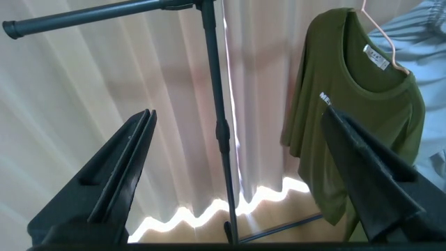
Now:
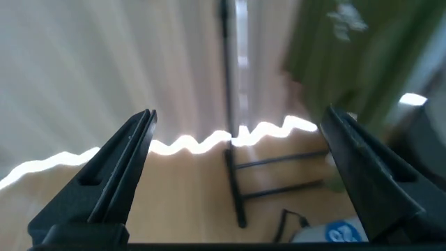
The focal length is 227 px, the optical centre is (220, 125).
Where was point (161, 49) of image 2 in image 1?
[159, 140]
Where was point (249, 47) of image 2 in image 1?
[244, 132]
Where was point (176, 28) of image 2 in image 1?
[174, 124]
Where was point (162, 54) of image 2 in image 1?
[159, 144]
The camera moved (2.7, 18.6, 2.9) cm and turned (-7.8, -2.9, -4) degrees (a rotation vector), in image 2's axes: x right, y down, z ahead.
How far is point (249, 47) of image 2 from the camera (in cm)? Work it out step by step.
Same point in image 1: (244, 132)
Lens distortion: small
With the camera's turn undone = (244, 132) rotated by (7.8, 2.9, 4) degrees = (256, 103)
Shift in y = 103 - 47 = 56 px
Pixels from centre = 103 - 125 = -22 px
Depth = (focal length × move down - pixels from centre × move ahead) / shift = (227 × 18.6 - (-22) × 2.9) / 56 = (4222.2 - (-63.8)) / 56 = 4286 / 56 = 76.5 cm
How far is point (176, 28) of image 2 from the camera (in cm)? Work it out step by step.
Same point in image 1: (174, 124)
Lens distortion: small
With the camera's turn undone = (174, 124) rotated by (7.8, 2.9, 4) degrees = (187, 90)
Shift in y = 90 - 28 = 62 px
Pixels from centre = 90 - 125 = -35 px
Depth = (focal length × move down - pixels from centre × move ahead) / shift = (227 × 18.6 - (-35) × 2.9) / 62 = (4222.2 - (-101.5)) / 62 = 4323.7 / 62 = 69.7 cm
